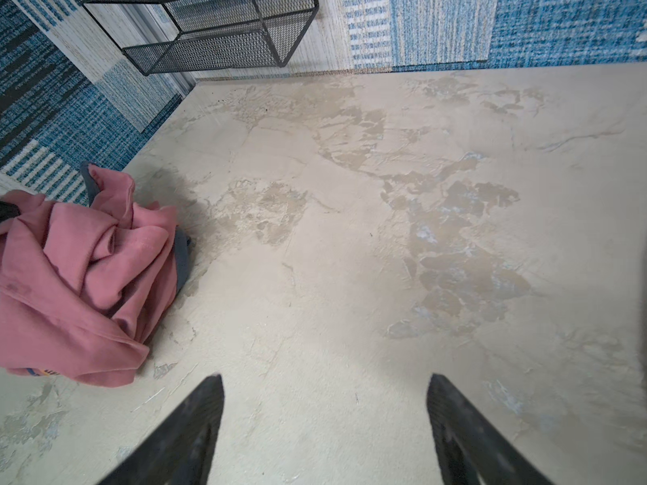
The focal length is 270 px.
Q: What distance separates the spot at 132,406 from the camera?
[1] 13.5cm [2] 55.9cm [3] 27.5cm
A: 3
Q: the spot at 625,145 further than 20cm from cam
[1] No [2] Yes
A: 2
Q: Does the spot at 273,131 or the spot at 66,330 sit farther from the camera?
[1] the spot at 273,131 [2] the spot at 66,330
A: 1
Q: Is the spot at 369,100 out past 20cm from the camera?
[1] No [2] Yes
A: 2
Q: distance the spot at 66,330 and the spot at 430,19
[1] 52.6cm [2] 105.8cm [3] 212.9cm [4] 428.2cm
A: 1
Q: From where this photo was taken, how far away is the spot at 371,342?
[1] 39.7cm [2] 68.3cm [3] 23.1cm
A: 3
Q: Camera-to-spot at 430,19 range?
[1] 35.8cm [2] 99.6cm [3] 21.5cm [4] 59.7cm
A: 1
